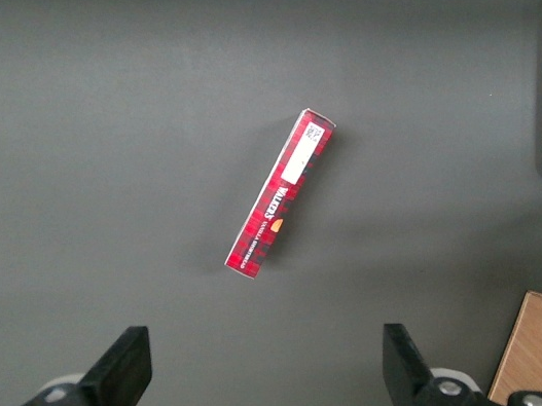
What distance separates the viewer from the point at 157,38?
1.738 ft

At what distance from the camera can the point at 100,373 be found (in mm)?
112

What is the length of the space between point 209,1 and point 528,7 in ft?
1.376

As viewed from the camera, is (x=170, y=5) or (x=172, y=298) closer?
(x=170, y=5)

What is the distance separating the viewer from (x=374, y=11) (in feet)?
1.677

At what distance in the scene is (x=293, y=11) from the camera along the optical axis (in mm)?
516

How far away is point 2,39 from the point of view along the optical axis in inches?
21.18

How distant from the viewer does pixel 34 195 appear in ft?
1.871

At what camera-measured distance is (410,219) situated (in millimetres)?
553

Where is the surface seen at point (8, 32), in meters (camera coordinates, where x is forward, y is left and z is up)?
(0.536, 0.341, 0.223)

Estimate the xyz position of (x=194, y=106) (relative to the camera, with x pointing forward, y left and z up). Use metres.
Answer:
(0.541, 0.102, 0.130)

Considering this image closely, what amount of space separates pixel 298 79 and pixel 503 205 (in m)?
0.337

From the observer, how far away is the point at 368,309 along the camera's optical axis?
579mm

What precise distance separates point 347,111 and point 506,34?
23.5 centimetres

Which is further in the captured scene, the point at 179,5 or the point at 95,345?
the point at 95,345

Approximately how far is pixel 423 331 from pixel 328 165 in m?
0.290

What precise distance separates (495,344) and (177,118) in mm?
567

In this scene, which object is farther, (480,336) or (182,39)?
(480,336)

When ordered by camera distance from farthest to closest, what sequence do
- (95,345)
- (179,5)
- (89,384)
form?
(95,345) > (179,5) > (89,384)

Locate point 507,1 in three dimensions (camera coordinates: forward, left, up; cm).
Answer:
(50.2, -31.1, 26.5)

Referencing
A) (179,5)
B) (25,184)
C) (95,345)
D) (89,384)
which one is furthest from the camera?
(95,345)

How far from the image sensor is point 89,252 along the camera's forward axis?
58.0 cm

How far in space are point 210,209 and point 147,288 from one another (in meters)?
0.149
